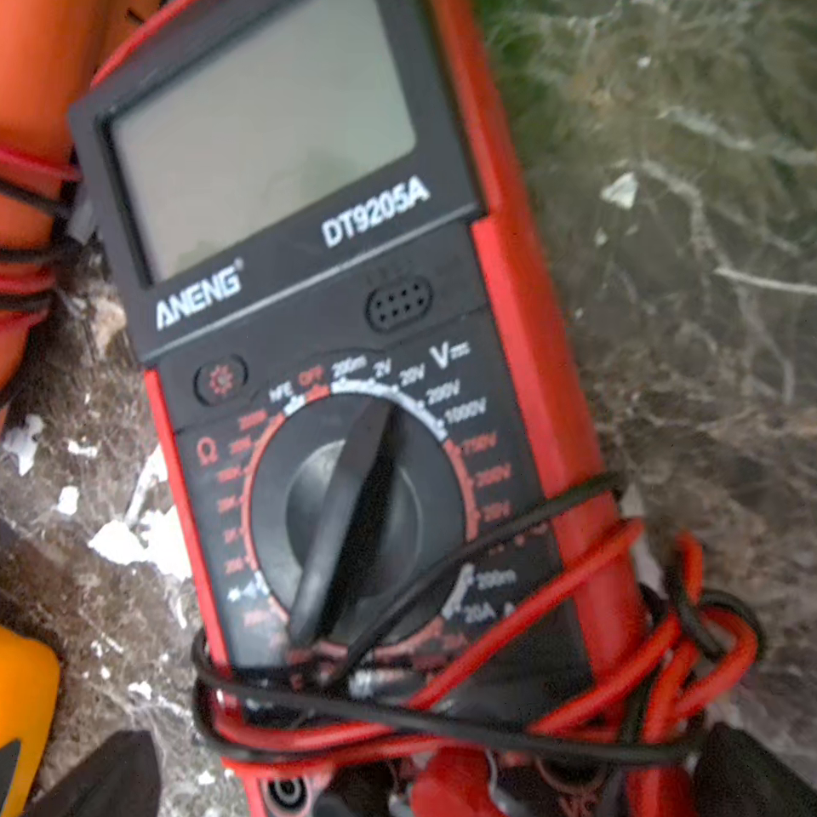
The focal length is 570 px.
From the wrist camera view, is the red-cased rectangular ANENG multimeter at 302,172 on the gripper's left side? yep
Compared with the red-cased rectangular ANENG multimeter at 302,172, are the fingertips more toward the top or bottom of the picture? bottom
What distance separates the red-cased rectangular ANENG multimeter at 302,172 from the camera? 10.5 cm
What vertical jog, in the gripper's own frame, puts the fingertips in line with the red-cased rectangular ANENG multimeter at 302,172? up 8.2 cm
